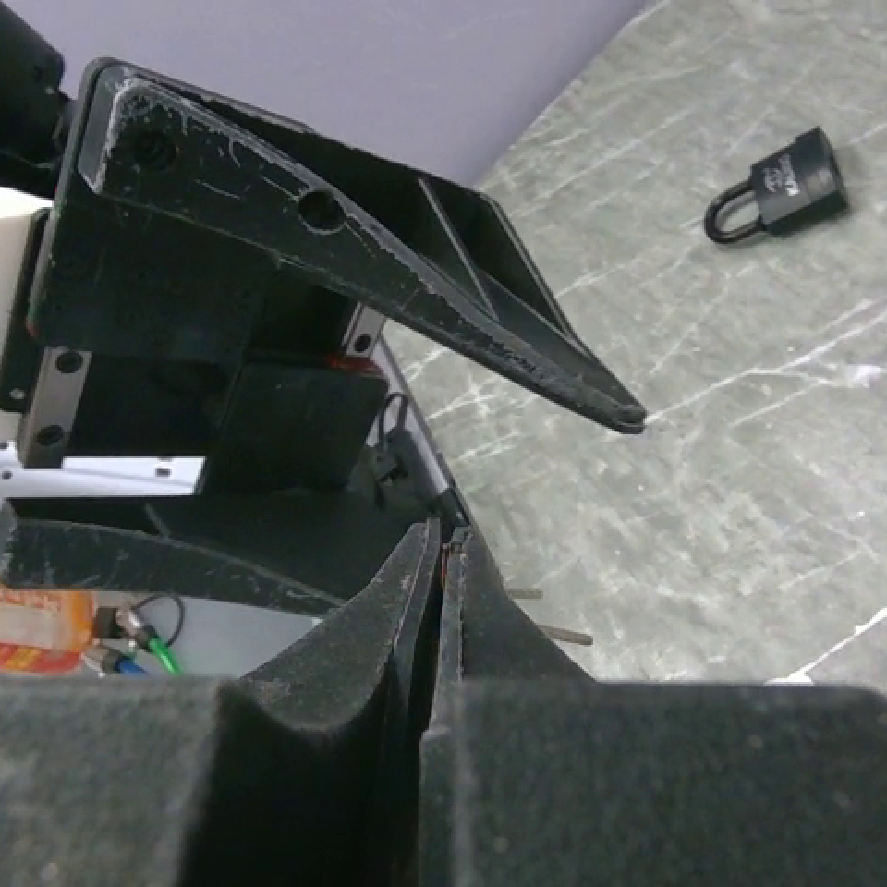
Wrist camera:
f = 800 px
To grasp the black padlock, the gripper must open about 5 centimetres.
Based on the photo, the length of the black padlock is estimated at 9 centimetres.
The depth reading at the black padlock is 50 centimetres.
